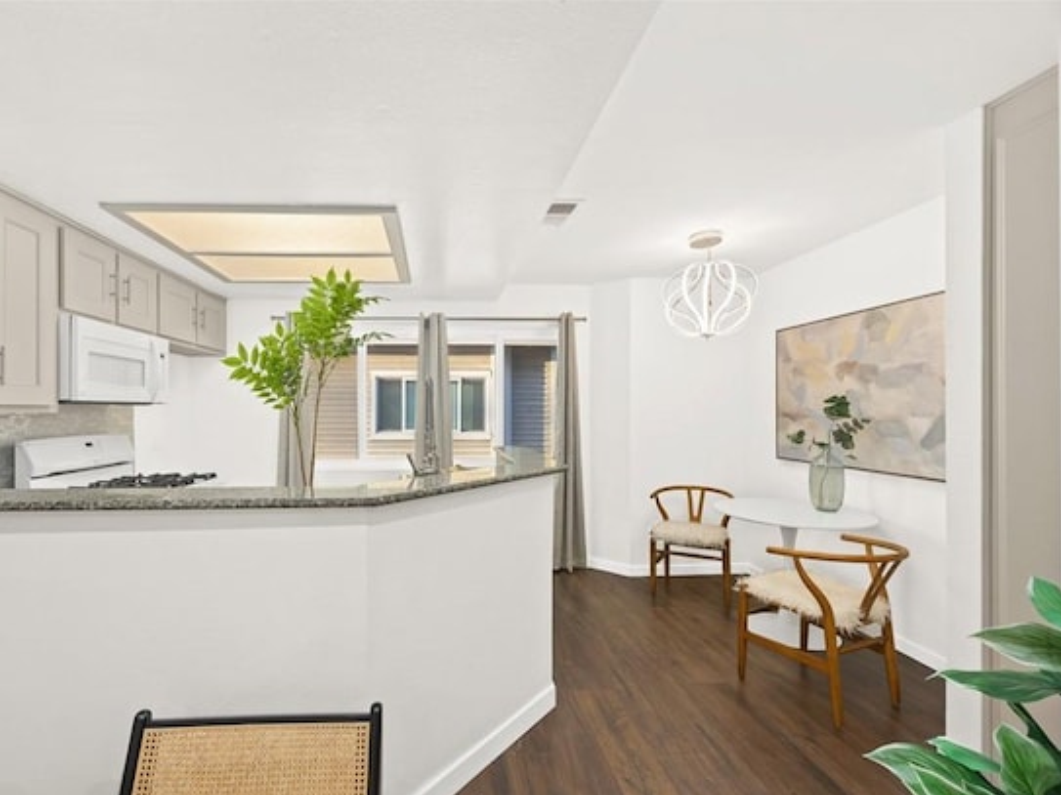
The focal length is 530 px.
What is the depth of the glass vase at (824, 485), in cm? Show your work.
Endpoints: (826, 451), (826, 512)
True size ≈ 33.6 cm
Size in pixels = 512 - 451 = 61 px
Depth = focal length × true size / size in pixels = 530 × 33.6 / 61 = 291.9 cm
